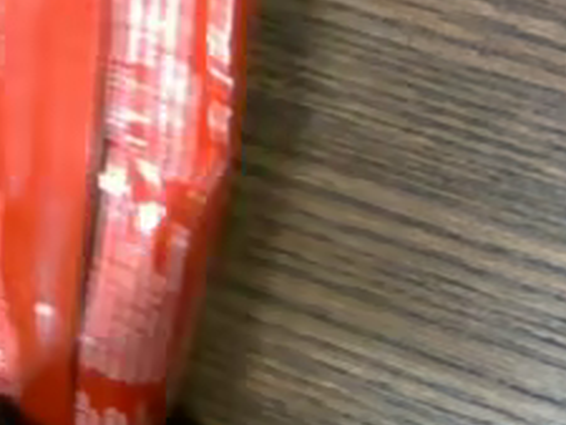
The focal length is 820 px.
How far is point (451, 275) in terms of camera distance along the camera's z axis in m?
0.092

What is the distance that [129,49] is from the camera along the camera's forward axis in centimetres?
7.7

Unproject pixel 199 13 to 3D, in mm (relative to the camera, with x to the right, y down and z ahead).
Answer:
(-8, -19, 77)

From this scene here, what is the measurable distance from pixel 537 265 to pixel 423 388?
0.70 inches

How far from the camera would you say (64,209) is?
0.081 metres

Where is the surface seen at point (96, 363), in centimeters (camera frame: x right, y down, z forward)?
(-1.9, 1.6, 8.5)

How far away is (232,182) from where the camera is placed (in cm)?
8.9

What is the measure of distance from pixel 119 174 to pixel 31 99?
0.012 meters

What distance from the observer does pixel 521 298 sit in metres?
0.093

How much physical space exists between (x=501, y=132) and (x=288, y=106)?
0.021 meters

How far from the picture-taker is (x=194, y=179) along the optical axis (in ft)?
0.267

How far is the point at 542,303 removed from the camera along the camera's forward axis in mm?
93

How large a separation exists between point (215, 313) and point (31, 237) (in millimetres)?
23

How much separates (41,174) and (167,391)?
27 mm

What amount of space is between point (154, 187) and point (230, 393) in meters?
0.029

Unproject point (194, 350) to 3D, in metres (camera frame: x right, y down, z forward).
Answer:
(-0.010, 0.016, 0.096)

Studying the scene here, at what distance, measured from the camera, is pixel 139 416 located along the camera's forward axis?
87 millimetres

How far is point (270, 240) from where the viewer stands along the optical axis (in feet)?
0.300
